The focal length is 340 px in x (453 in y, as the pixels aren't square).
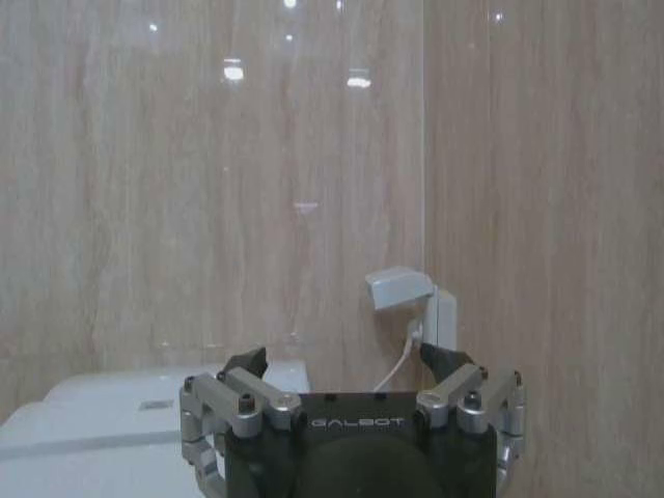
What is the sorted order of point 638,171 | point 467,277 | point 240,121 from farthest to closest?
point 240,121 → point 467,277 → point 638,171

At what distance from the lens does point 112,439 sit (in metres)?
0.353

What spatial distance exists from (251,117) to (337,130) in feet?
0.595

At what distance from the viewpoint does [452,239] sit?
0.677m

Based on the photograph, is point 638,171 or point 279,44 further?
point 279,44

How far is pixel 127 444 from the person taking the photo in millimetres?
354

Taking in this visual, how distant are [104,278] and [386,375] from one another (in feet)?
1.912

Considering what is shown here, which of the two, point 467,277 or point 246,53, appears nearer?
point 467,277

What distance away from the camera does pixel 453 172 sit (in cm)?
69.3

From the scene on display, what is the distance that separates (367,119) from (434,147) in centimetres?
15.3

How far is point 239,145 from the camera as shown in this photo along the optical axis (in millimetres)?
692

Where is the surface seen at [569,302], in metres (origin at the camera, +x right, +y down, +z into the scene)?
(0.296, 0.045, 0.419)

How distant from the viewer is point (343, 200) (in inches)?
28.01

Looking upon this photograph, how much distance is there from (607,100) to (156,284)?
2.417 ft

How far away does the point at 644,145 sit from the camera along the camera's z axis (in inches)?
12.58

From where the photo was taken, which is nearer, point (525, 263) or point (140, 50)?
point (525, 263)

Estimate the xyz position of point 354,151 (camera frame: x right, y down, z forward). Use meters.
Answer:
(0.041, -0.165, 0.719)

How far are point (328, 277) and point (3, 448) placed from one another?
49.7 centimetres

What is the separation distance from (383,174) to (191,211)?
1.320ft

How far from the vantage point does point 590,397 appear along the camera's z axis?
0.391 metres

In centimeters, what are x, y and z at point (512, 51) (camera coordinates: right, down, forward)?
(27.7, -23.8, 51.9)

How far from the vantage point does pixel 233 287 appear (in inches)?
26.71

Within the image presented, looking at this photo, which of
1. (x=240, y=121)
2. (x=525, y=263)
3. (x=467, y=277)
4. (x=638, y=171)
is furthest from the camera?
(x=240, y=121)
